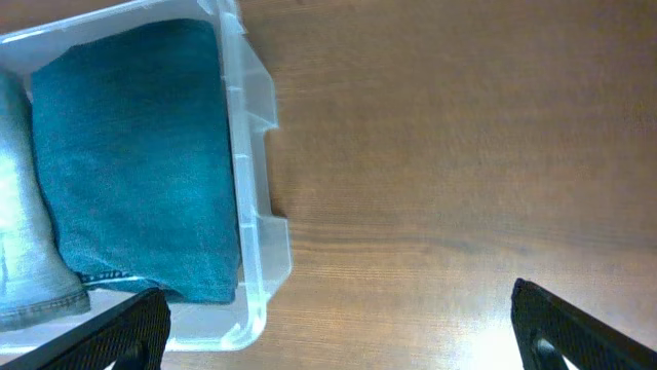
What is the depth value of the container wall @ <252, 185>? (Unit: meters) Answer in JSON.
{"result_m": 0.248}
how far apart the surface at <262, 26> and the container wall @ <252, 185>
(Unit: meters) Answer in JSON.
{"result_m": 0.242}
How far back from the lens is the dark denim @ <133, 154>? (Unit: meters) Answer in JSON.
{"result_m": 0.273}
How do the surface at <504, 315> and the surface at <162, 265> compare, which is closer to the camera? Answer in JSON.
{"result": "surface at <504, 315>"}
